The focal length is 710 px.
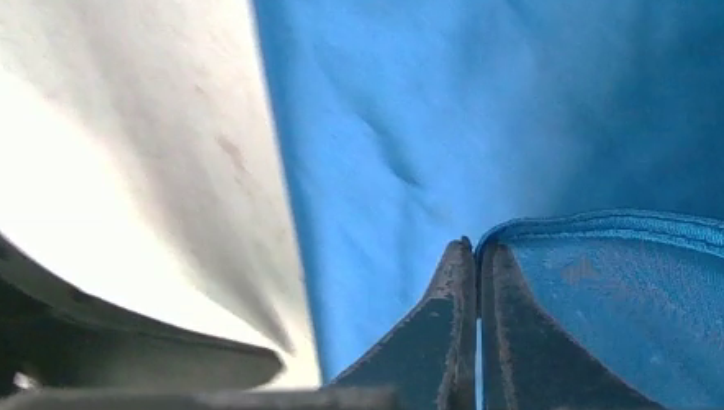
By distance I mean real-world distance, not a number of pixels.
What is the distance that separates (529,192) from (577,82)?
32mm

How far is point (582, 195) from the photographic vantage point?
5.99 inches

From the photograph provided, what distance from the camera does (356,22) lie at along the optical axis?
0.172 meters

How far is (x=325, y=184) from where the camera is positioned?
20.9cm

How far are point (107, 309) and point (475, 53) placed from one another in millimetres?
194

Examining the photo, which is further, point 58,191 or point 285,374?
point 58,191

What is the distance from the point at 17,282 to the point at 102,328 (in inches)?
1.27

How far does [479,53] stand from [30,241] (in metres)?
0.396

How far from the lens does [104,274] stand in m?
0.418

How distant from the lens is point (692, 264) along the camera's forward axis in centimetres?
13.5

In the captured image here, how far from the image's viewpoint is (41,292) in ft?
0.897

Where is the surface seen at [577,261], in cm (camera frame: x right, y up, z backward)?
(4.8, -1.3, -15.2)

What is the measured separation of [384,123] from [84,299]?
6.27 inches

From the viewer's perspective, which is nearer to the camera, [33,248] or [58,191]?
[58,191]

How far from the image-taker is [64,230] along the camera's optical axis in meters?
0.421

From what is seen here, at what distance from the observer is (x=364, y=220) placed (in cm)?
20.7

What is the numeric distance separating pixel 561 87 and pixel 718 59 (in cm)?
3.5

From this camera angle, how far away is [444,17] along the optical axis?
0.156m

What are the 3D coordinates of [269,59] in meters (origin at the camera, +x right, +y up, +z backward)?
(-0.024, 0.040, -0.198)

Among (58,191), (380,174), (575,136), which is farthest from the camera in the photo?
(58,191)

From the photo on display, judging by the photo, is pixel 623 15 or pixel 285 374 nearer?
pixel 623 15

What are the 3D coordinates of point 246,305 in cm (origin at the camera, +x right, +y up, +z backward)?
(-4.7, -4.3, -31.6)

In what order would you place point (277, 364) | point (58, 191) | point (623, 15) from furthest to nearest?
point (58, 191)
point (277, 364)
point (623, 15)
